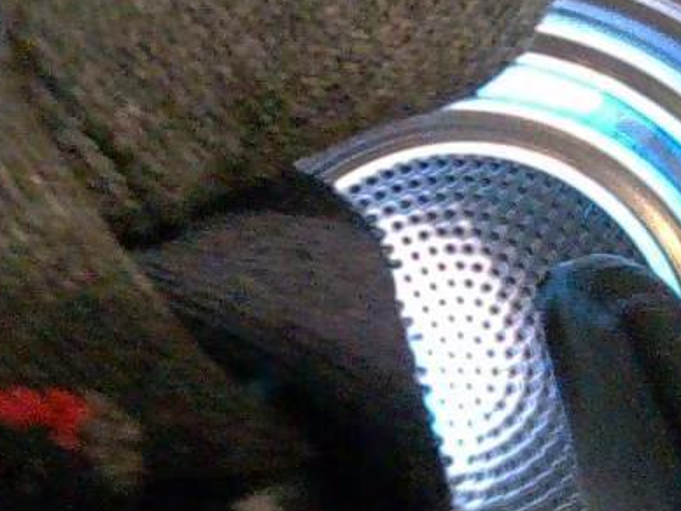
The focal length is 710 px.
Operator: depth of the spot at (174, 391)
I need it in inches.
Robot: 2.4in, roughly.
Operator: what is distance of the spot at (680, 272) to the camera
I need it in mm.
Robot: The depth is 464mm.
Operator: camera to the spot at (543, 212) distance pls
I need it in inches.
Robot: Maybe 19.5in.
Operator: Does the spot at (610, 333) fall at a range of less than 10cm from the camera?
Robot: Yes
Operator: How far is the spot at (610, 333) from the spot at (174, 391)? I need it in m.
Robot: It's about 0.042m.
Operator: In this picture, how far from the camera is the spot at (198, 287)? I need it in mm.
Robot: I'd say 61mm.
